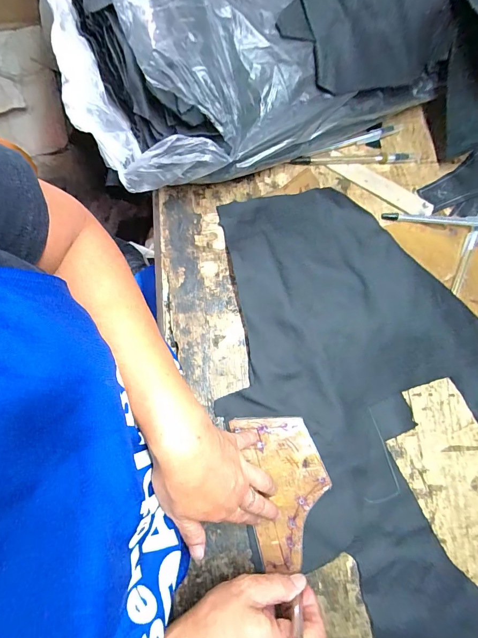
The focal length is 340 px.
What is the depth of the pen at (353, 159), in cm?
40.8
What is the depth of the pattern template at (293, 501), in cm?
33.7
